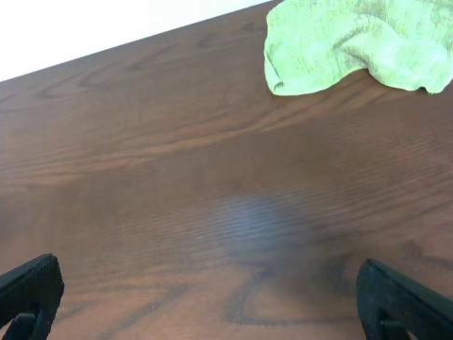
Measured sideways from the fingers, the position of the green cloth @ (x=333, y=37) is 17.1 cm right.
The fingertips would come level with the green cloth @ (x=333, y=37) after a forward move of 37.9 cm.
